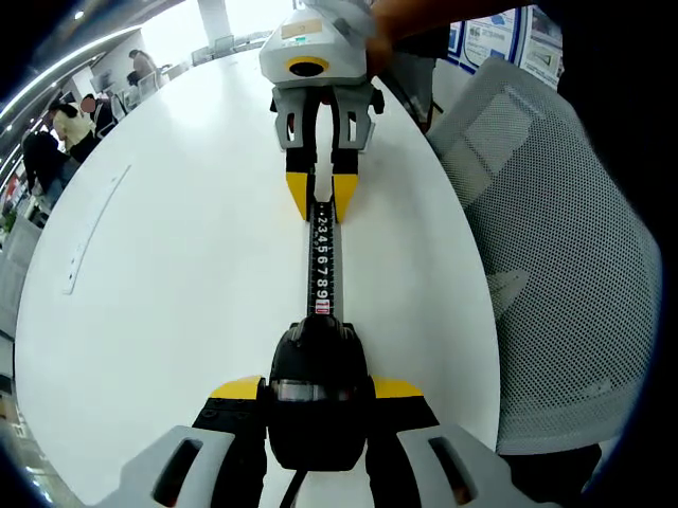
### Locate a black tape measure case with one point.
(x=317, y=393)

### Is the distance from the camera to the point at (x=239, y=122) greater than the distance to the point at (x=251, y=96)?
no

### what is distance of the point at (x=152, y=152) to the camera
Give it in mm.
about 354 millimetres

